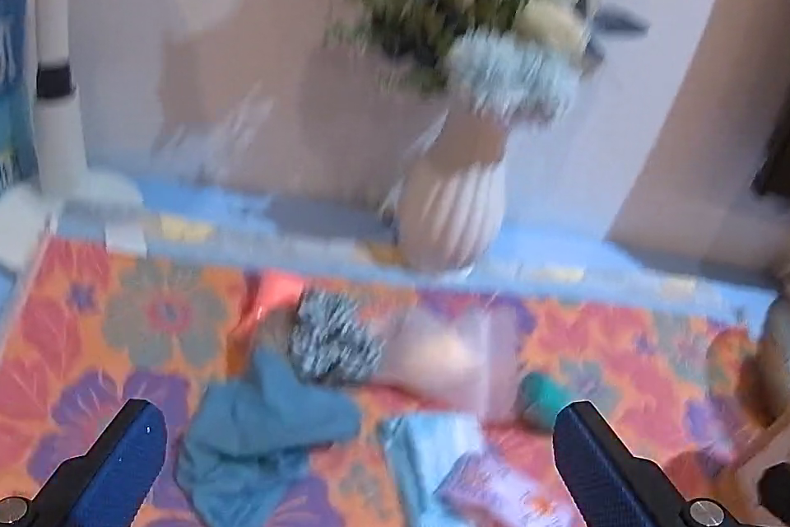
> If the camera pans right, will the green sponge drift toward the middle of the frame?
yes
> If you stood in front of the camera looking at it, would the green sponge be on your left?
yes
> If x-coordinates increased from the right edge toward the left edge, would the black-and-white scrunchie have a lower x-coordinate than the lilac packet at (518, 509)?
no
> Working up from the photo's lower edge, would the lilac packet at (518, 509) be met sooner than the black-and-white scrunchie?
yes
> Suppose the lilac packet at (518, 509) is dragged straight away from the black-and-white scrunchie. Which way does it move in the camera's view, right or left?
right
